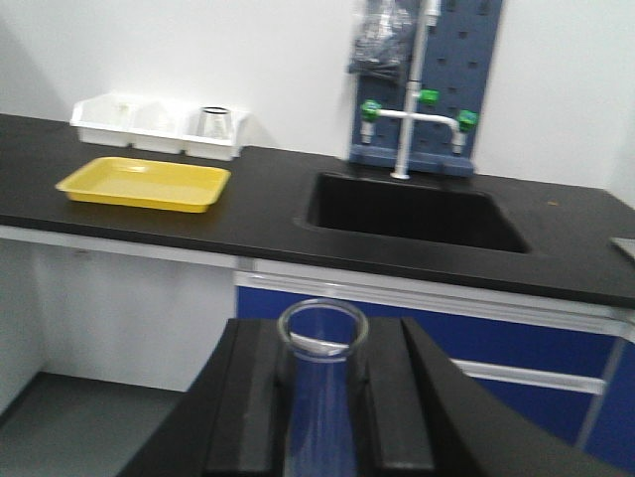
### Need the closer of the spot at (123, 74) and the spot at (218, 216) to the camera.
spot at (218, 216)

### Can you tell how far the tray near (140, 183) is from the camera, in metres? No need to be exact.
1.2

### Checking: how far is the spot at (597, 132) from my camera right now, in metres? No need to be exact.
1.6

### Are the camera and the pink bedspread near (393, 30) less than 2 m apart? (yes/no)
not in frame

### Find the bench and give the pixel.
(247, 214)

